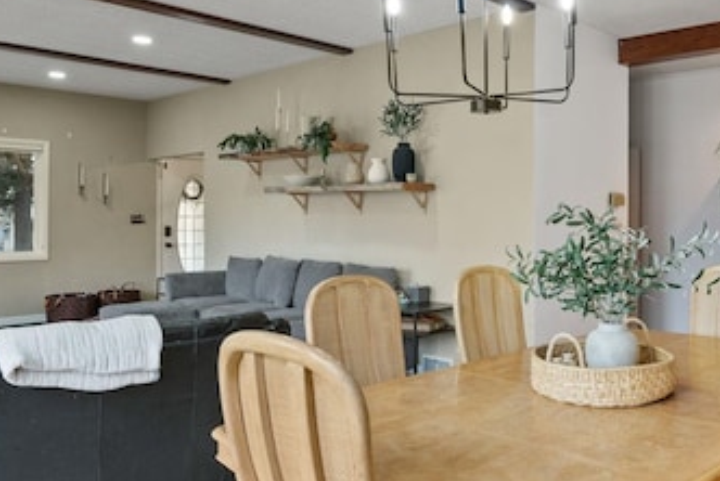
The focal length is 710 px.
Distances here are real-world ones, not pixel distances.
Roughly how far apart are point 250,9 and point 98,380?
3.05 metres

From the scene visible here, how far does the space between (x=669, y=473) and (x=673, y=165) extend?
215 inches

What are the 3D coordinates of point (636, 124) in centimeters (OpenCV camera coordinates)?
(265, -111, 644)

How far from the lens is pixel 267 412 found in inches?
49.7

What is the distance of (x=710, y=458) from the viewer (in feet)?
4.55

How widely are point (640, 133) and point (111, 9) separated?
451 cm

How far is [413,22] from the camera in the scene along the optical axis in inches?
204

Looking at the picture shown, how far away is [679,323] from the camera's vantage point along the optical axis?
243 inches

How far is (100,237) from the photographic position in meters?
8.92

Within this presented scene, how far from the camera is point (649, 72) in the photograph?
242 inches

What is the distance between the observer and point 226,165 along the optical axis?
784cm

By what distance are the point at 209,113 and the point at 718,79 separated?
5.25 m

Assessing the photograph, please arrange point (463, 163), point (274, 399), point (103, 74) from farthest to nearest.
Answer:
point (103, 74) → point (463, 163) → point (274, 399)

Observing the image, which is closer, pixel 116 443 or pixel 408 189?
pixel 116 443

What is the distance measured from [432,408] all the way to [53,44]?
5551 mm

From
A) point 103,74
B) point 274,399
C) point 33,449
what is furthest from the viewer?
point 103,74

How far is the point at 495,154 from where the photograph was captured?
4.94 meters

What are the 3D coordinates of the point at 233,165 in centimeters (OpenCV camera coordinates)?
(-126, -78, 774)

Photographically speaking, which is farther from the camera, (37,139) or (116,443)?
(37,139)

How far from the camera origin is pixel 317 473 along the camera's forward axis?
119 cm

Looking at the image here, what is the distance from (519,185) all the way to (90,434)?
9.91ft

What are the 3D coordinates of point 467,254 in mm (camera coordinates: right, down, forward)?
(804, 104, 5192)

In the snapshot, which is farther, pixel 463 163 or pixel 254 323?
pixel 463 163
